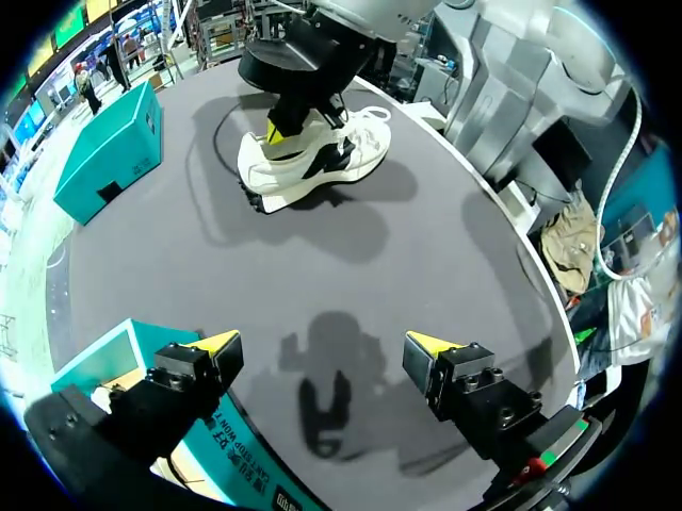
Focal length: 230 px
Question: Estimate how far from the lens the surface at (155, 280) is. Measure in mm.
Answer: 284 mm

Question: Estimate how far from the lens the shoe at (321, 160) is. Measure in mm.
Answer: 305 mm

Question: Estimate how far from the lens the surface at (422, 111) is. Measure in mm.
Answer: 898 mm

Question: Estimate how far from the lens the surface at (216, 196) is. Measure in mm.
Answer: 351 mm

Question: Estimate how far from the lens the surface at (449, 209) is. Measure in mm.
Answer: 381 mm

